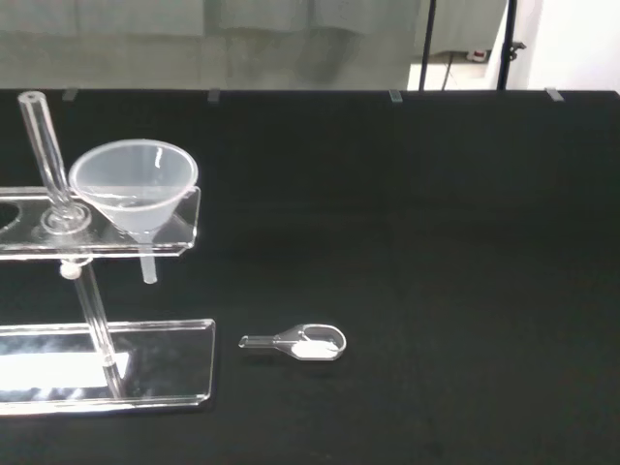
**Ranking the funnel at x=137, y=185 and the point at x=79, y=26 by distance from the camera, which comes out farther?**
The point at x=79, y=26.

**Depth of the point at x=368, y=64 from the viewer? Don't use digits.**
One hundred forty-two centimetres.

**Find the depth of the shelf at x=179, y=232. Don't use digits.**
Forty-five centimetres.

